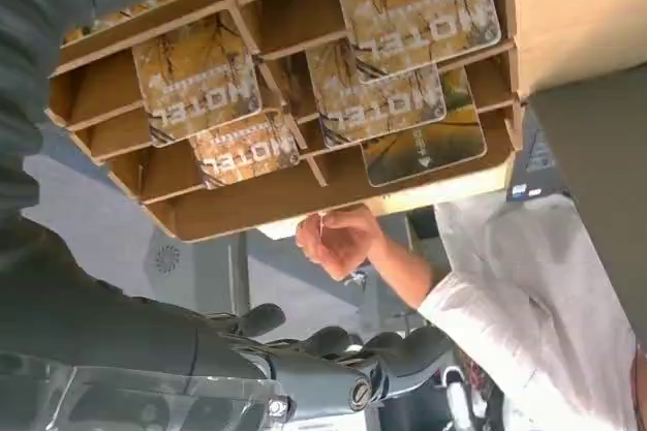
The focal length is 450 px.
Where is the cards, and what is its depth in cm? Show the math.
Pixel: (196, 80)
Edges: (142, 97), (253, 56)
Apparent size = √((253 − 142)² + (97 − 56)²) = 118 px
Real size ≈ 5.4 cm
Distance = focal length × real size / apparent size = 450 × 5.4 / 118 = 20.6 cm
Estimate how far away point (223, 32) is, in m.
0.190
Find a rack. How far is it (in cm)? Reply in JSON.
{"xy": [252, 203], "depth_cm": 25.7}
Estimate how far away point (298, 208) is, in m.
0.247
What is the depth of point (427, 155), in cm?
21.0
